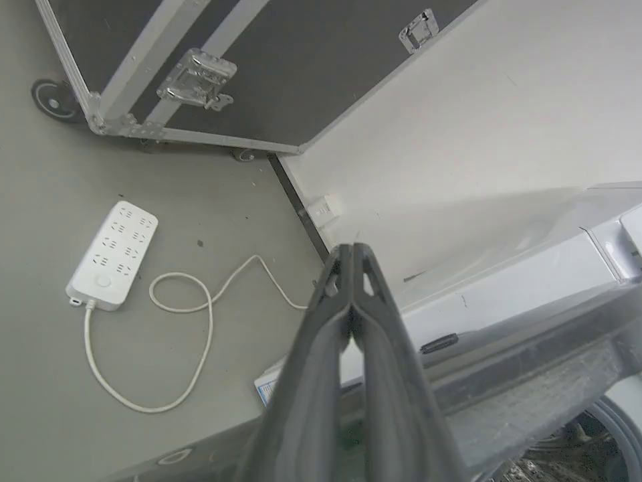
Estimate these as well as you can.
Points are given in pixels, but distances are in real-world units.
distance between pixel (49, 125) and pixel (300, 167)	796 millimetres.
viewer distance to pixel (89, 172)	788 millimetres.
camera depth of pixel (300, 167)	1363 millimetres.
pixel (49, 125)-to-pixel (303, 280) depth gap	358 millimetres.
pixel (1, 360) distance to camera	519 millimetres.
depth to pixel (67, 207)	715 millimetres.
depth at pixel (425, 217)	1107 millimetres.
